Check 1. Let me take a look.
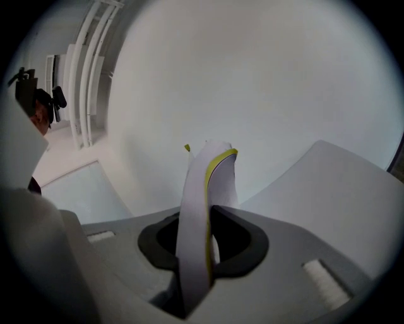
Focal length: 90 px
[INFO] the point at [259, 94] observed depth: 27 centimetres
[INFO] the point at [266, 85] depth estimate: 25 centimetres
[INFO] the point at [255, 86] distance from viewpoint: 27 centimetres
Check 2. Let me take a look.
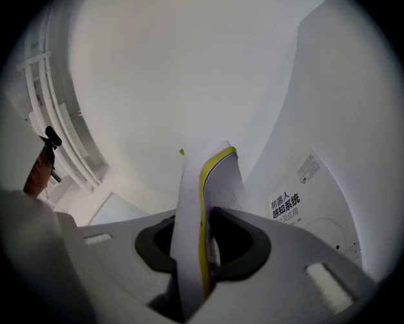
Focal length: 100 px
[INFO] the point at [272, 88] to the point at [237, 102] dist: 13 centimetres
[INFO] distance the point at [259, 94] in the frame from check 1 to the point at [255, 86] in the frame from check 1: 3 centimetres
